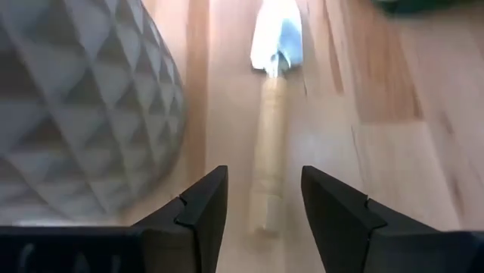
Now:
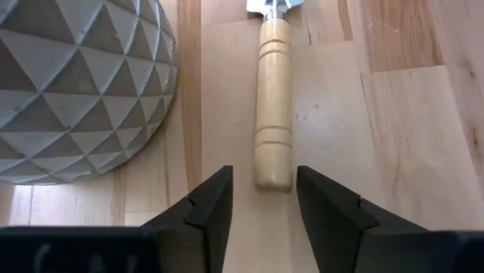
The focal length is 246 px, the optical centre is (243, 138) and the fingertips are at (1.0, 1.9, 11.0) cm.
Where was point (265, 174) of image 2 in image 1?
[257, 221]
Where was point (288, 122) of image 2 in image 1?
[282, 170]
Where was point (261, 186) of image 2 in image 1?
[255, 232]
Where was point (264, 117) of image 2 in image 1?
[260, 163]
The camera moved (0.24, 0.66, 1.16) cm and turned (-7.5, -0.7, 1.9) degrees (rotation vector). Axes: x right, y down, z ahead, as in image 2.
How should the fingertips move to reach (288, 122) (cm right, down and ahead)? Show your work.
In image 1: (282, 170)
Lens distortion: small
With the camera's turn undone = (282, 170) rotated by (7.5, 0.7, -1.9) degrees = (285, 136)
Disparity in y = 136 - 122 = 14 px
Pixels from centre = 136 - 138 = -2 px
Depth = (focal length * move down - pixels from centre * move ahead) / disparity = (246 * 0.66 - (-2) * 1.16) / 14 = (162.36 - (-2.32)) / 14 = 164.68 / 14 = 11.8 cm
Right of the camera = (x - centre x) * depth / focal length = (288 - 243) * 11.8 / 246 = 2.2 cm
Down from the camera = (y - centre y) * depth / focal length = (122 - 138) * 11.8 / 246 = -0.8 cm
From the fingertips = (right, down, depth) - fingertips = (2.2, -0.8, 11.8) - (1.0, 1.9, 11.0) = (1.2, -2.7, 0.8) cm
Would closing now pinch that exact spot? no
